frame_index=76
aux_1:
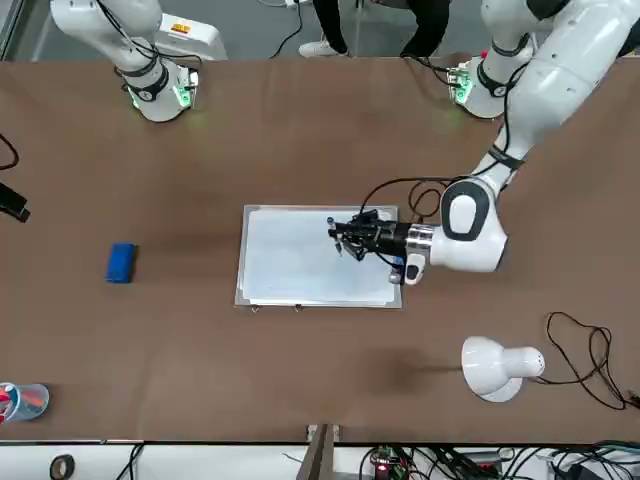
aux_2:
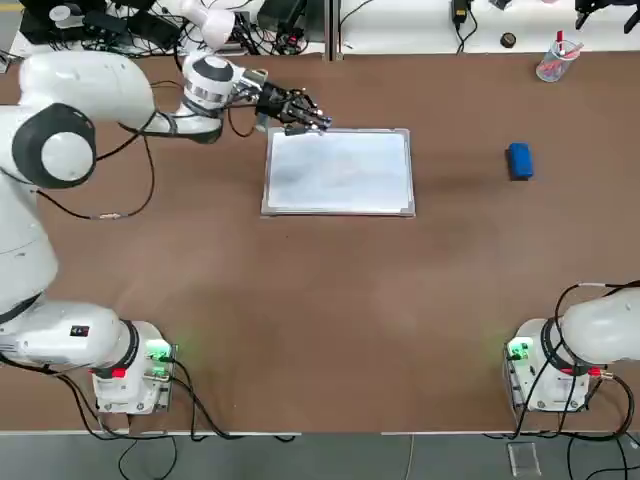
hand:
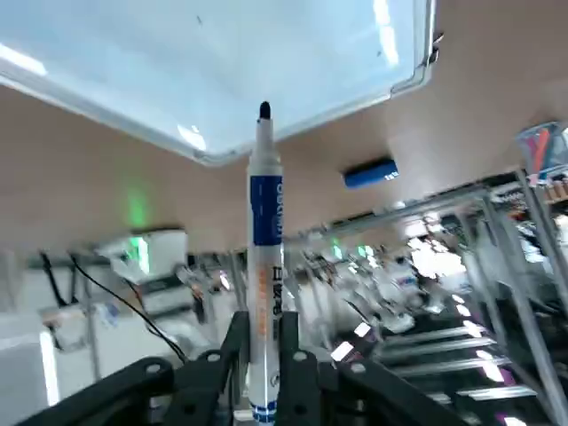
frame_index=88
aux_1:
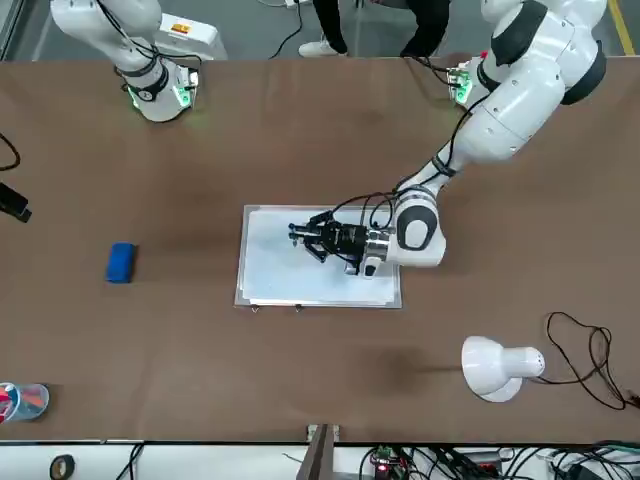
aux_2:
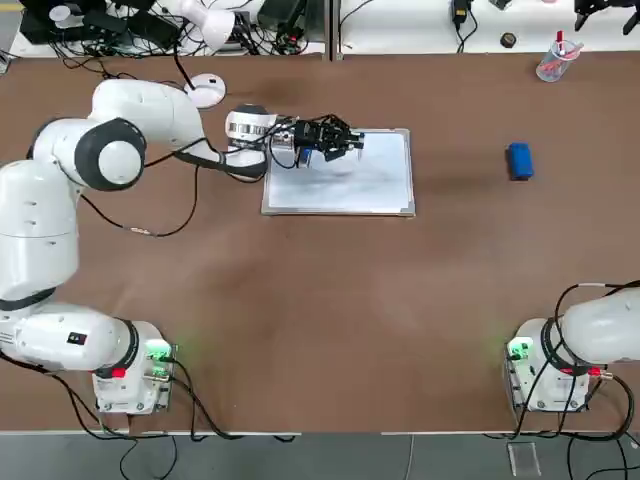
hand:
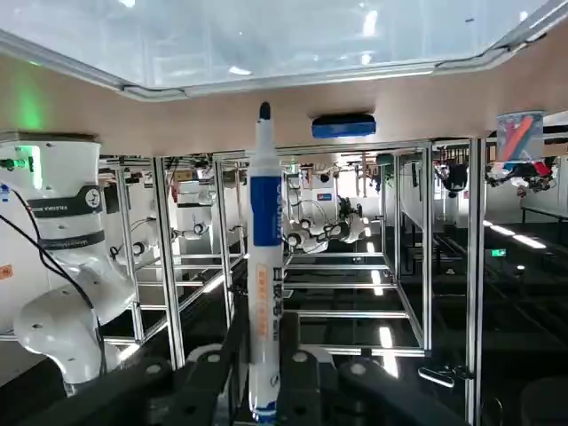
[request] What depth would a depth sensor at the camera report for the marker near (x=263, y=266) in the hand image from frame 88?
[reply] 13.2 centimetres
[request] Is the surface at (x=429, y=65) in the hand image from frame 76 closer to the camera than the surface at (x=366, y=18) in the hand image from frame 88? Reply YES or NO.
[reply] NO
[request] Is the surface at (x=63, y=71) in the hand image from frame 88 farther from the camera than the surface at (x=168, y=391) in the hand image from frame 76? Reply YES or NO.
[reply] YES
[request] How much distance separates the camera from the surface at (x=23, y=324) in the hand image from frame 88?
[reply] 60.3 centimetres
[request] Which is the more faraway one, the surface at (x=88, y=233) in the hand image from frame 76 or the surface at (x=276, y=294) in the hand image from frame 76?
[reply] The surface at (x=88, y=233) in the hand image from frame 76
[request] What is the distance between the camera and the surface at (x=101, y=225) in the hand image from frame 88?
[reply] 72.0 centimetres
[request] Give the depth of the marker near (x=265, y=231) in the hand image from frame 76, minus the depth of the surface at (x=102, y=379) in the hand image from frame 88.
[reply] 3.4 centimetres
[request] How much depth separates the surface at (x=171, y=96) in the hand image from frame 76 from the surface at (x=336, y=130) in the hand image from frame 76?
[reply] 18.1 centimetres
